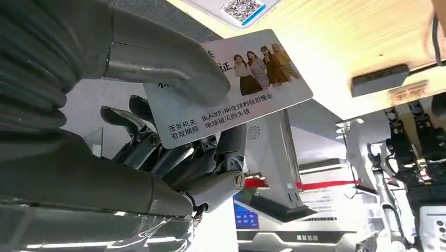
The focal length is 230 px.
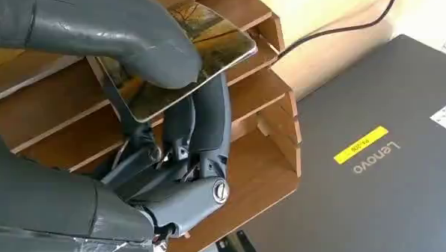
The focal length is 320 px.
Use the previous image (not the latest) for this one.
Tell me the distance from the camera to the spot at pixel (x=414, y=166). Roughly 1.59 metres.
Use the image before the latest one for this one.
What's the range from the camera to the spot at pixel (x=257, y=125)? 1.43 metres.
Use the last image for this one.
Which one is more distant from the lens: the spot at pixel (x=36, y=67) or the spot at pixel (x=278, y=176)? Probably the spot at pixel (x=278, y=176).
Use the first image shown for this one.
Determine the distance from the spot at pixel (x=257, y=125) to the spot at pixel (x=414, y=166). About 1.18 metres, straight-line.
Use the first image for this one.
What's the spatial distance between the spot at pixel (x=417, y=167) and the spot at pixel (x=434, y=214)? Straight line: 0.31 metres.
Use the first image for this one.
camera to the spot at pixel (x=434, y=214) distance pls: 1.42 metres, roughly.
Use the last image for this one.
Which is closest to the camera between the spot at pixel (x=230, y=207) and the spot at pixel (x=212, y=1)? Pretty sure it's the spot at pixel (x=212, y=1).
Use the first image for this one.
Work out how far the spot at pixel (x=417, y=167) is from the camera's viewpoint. Roughly 1.58 metres.
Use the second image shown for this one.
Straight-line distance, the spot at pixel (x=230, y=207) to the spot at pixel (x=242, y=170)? They're about 0.03 metres apart.
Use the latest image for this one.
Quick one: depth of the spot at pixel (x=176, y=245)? Roughly 0.24 metres.
